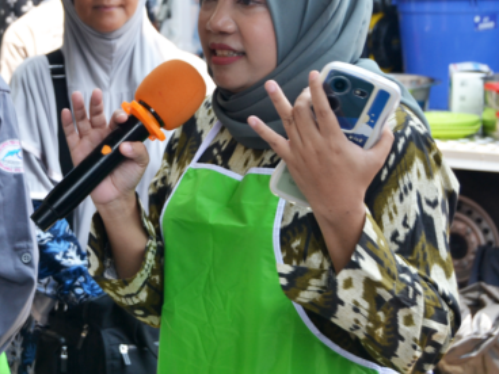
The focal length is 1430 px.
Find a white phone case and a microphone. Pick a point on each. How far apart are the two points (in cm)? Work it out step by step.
White phone case: pixel (355, 133), depth ≈ 152.8 cm
Microphone: pixel (141, 123), depth ≈ 169.3 cm
Gap in the image plane ≈ 22.4 cm
Depth gap = 169.3 - 152.8 = 16.5 cm
Distance = √(gap in the image plane² + depth gap²) = √(22.4² + 16.5²) = 27.8 cm
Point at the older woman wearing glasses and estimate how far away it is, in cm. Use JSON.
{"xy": [88, 75], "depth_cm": 259.3}
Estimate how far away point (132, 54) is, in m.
2.632
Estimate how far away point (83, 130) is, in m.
1.713
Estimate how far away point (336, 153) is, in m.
1.508
